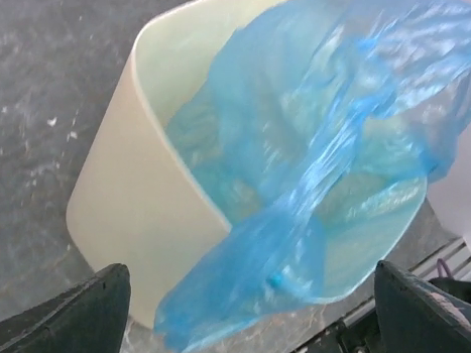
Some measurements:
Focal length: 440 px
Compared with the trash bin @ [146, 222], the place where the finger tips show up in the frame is lower.
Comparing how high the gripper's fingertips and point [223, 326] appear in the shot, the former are higher.
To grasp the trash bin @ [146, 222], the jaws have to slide left.
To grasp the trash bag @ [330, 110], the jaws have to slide right.
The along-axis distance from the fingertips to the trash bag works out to 8cm.
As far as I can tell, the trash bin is 29cm from the camera.
